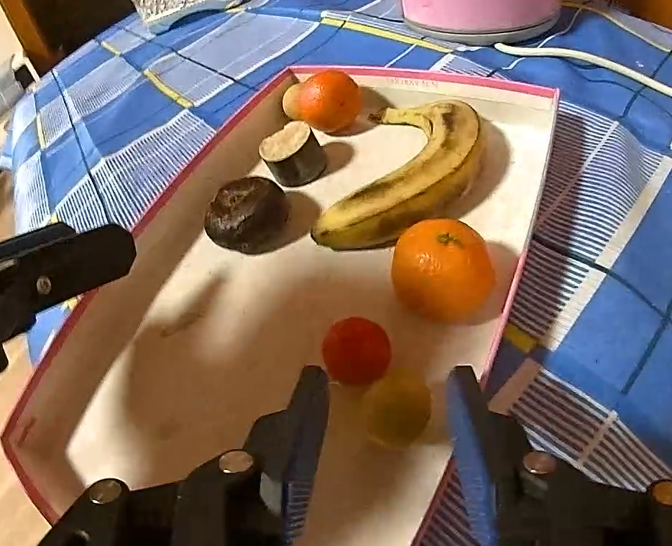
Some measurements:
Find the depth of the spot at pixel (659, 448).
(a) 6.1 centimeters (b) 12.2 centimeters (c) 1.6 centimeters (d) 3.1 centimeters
b
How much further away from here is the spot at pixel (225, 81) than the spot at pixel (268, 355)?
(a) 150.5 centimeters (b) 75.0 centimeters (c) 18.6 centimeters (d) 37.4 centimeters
c
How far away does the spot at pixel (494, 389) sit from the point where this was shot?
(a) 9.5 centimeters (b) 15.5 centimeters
b
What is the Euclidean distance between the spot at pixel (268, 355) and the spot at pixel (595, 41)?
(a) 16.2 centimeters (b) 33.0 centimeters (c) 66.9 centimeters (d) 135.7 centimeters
b
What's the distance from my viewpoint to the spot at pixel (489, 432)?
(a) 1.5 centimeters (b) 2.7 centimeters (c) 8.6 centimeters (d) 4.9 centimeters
c
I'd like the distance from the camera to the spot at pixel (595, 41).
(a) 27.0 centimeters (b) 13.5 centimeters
a
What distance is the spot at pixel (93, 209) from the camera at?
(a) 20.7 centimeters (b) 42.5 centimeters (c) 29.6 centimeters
c
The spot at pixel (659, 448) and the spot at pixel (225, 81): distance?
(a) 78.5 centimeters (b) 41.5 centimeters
b
